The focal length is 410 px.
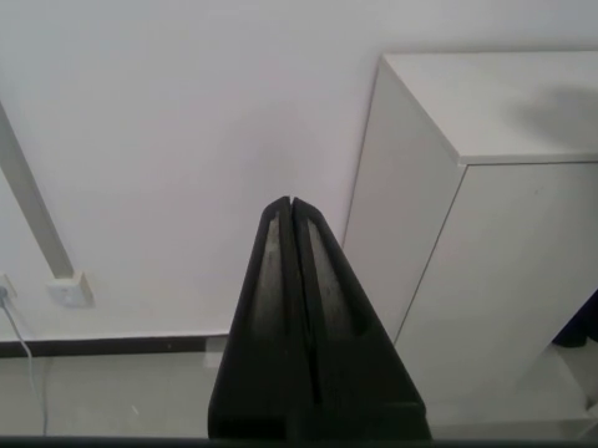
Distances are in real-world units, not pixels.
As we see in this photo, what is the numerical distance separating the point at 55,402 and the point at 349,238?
33.54 inches

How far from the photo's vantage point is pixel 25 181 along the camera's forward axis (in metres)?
0.688

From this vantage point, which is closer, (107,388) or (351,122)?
(351,122)

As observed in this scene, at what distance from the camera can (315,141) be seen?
72.9cm

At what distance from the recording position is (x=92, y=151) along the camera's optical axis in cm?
68.1

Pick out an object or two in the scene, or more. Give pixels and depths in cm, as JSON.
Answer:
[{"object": "cabinet", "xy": [508, 213], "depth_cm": 47.3}]

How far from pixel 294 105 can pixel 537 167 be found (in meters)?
0.374

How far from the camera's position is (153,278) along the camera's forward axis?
91.3cm

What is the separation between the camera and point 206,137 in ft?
2.284

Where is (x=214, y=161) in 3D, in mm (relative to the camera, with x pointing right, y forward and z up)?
(-152, 729, 113)

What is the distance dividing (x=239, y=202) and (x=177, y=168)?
13.8 cm

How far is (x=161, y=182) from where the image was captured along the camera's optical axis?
74.1 cm

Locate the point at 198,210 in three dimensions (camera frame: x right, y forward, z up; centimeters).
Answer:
(-19.9, 79.8, 2.6)

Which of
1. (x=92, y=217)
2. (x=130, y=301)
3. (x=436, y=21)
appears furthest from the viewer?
(x=130, y=301)

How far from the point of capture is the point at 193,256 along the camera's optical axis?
885 millimetres

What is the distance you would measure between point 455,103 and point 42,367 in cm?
114.8

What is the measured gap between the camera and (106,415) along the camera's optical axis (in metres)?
0.984

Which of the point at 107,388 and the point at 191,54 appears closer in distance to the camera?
the point at 191,54
